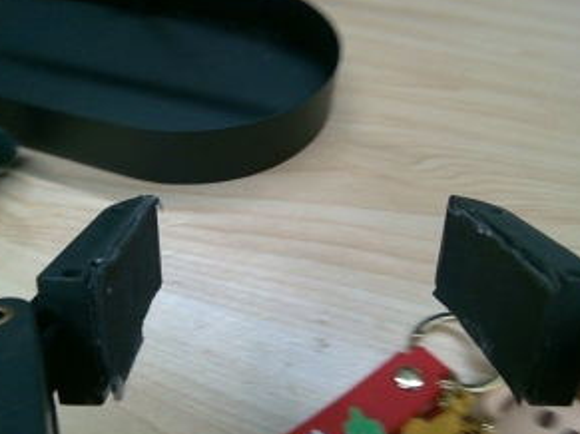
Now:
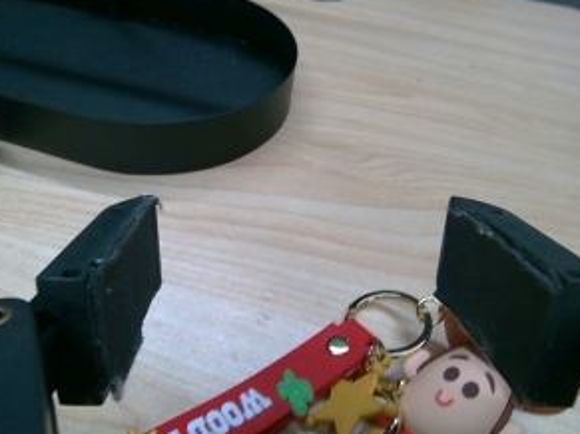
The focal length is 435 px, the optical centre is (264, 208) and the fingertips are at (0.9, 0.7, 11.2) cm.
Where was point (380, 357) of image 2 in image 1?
[458, 393]
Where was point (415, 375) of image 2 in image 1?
[499, 416]
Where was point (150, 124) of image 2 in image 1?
[189, 132]
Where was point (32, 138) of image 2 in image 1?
[63, 146]
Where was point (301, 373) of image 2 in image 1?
[370, 411]
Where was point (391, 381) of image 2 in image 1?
[472, 421]
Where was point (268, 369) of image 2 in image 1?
[332, 406]
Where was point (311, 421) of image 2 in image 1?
out of view
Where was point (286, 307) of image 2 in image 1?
[345, 331]
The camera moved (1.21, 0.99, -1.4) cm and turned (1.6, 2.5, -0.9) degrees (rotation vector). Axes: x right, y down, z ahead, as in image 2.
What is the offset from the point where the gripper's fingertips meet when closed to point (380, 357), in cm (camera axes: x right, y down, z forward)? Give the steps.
In image 1: (458, 393)
Lens distortion: small
Without the rotation = (458, 393) rotated by (-1.6, -2.5, 0.9) degrees = (435, 407)
Disparity in x = 435 − 380 = 55 px
Pixels from centre = 435 − 264 = 171 px
Depth = (focal length × move right − pixels from centre × move ahead) / disparity = (435 × 1.21 − 171 × (-1.4)) / 55 = (526.35 − (-239.4)) / 55 = 765.75 / 55 = 13.9 cm
Right of the camera = (x − centre x) × depth / focal length = (380 − 264) × 13.9 / 435 = 3.7 cm
Down from the camera = (y − centre y) × depth / focal length = (357 − 208) × 13.9 / 435 = 4.8 cm
Offset = (right, down, depth) − fingertips = (3.7, 4.8, 13.9) − (0.9, 0.7, 11.2) = (2.8, 4.1, 2.7) cm
Between the fingers? no
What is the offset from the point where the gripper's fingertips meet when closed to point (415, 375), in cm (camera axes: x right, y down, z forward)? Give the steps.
In image 1: (499, 416)
Lens distortion: small
Without the rotation = (499, 416) rotated by (-1.6, -2.5, 0.9) degrees = (475, 430)
Disparity in x = 475 − 415 = 60 px
Pixels from centre = 475 − 264 = 211 px
Depth = (focal length × move right − pixels from centre × move ahead) / disparity = (435 × 1.21 − 211 × (-1.4)) / 60 = (526.35 − (-295.4)) / 60 = 821.75 / 60 = 13.7 cm
Right of the camera = (x − centre x) × depth / focal length = (415 − 264) × 13.7 / 435 = 4.8 cm
Down from the camera = (y − centre y) × depth / focal length = (375 − 208) × 13.7 / 435 = 5.3 cm
Offset = (right, down, depth) − fingertips = (4.8, 5.3, 13.7) − (0.9, 0.7, 11.2) = (3.9, 4.6, 2.5) cm
Between the fingers? no
